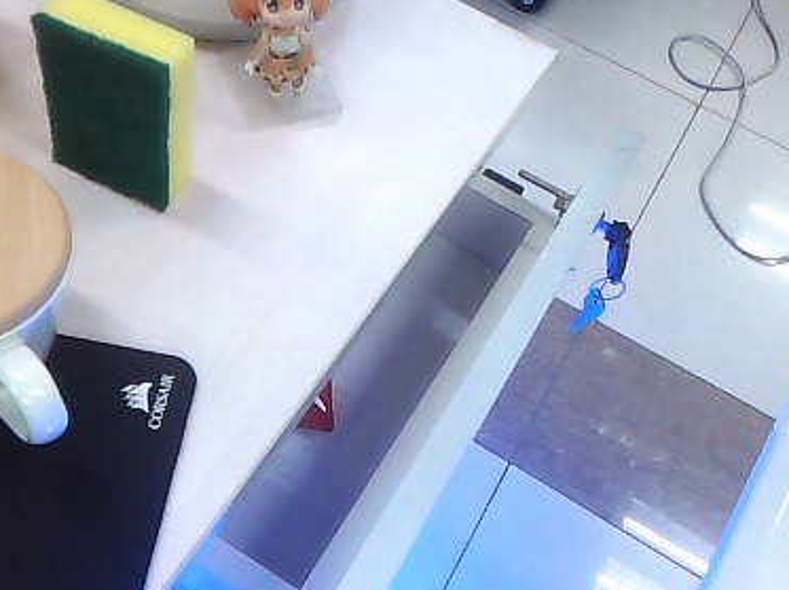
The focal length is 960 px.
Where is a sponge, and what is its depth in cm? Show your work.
Position in the image: (117, 70)
Opposite edges: (40, 64), (189, 129)
Apparent size = √((189 − 40)² + (129 − 64)²) = 163 px
Actual size ≈ 7.8 cm
Depth = focal length × actual size ÷ apparent size = 960 × 7.8 ÷ 163 = 45.9 cm
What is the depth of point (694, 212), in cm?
161.3
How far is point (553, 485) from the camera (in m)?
1.271
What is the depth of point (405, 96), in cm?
61.0
